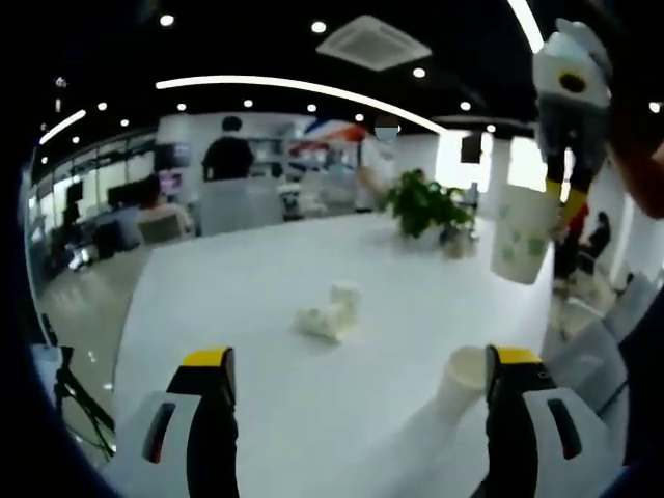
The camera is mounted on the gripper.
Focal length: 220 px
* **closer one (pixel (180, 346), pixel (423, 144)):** pixel (180, 346)
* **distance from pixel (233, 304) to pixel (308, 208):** 2.44 m
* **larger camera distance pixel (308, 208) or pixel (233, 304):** pixel (308, 208)
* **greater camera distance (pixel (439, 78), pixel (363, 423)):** pixel (439, 78)
